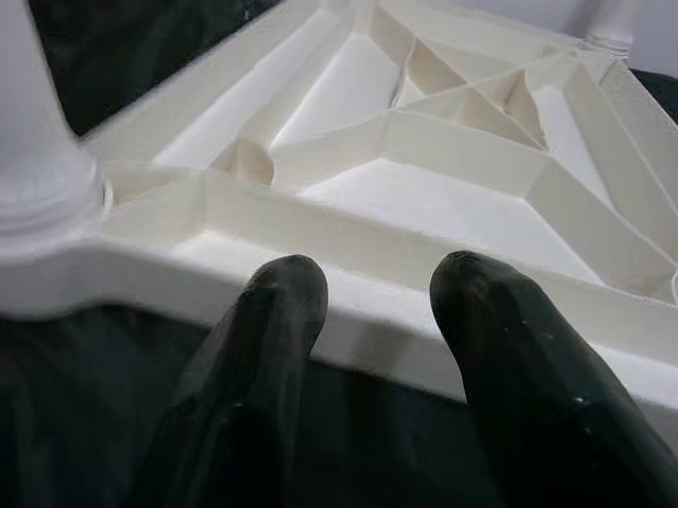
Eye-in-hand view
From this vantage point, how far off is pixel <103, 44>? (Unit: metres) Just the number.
0.272

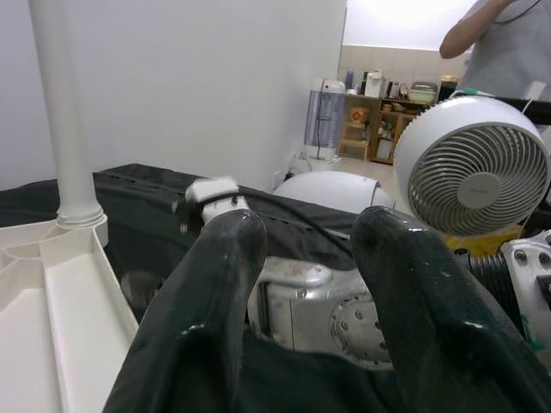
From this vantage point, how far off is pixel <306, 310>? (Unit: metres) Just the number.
0.249

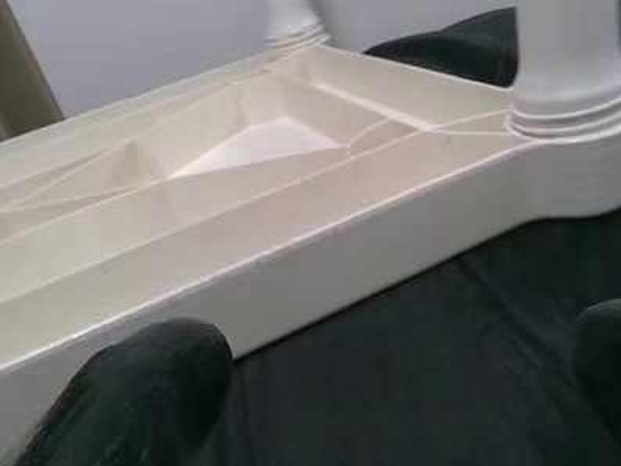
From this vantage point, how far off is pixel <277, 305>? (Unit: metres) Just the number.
0.202

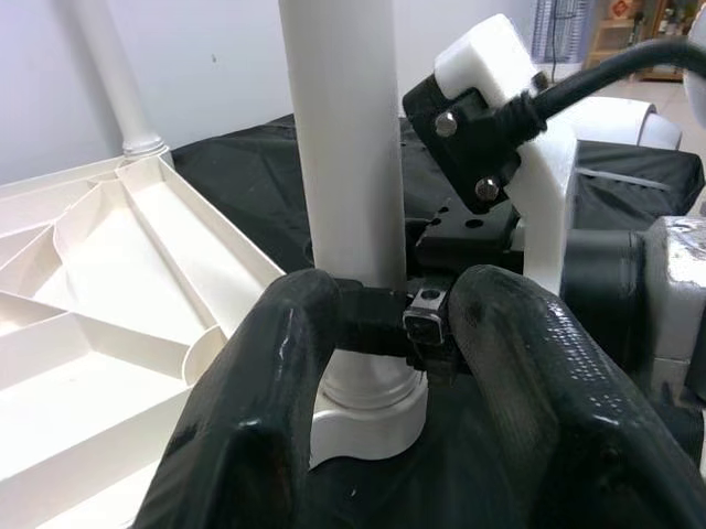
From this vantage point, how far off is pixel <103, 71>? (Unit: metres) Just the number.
0.518

